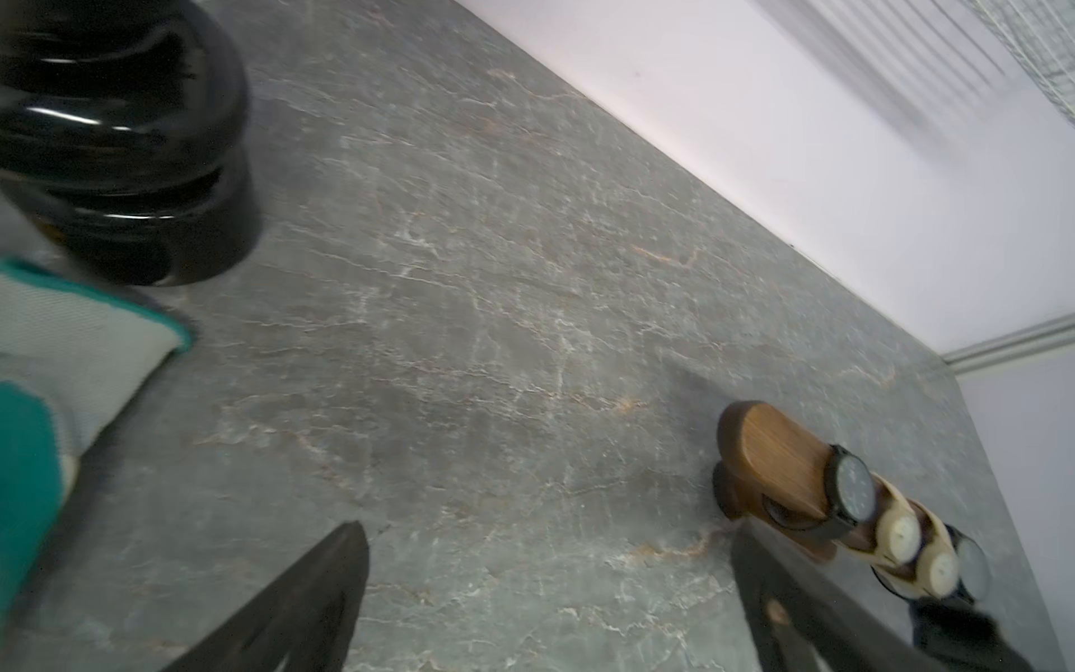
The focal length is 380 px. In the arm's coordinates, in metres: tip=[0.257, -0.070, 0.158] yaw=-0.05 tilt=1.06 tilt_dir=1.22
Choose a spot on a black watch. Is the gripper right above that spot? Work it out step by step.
Black watch: at (849, 481)
Spot straight below the gripper: (418, 553)
Offset right in the image ≈ 0.256 m
Offset up in the image ≈ 0.039 m
Image right, in the arm's axes = (cos(yaw), sin(yaw)) = (cos(-0.05), sin(-0.05)) = (0.999, -0.050)
Image up, in the arm's axes = (-sin(yaw), cos(yaw)) = (0.050, 0.999)
Move = offset right · image right + offset up · image up = 0.256 · (0.999, -0.050) + 0.039 · (0.050, 0.999) = (0.258, 0.026) m
Target = tip + move = (0.257, -0.070) + (0.258, 0.026) = (0.515, -0.044) m
Distance to move = √(0.258² + 0.026²) = 0.259 m
Lined up (within 0.02 m)? 0.259 ≥ 0.02, so no
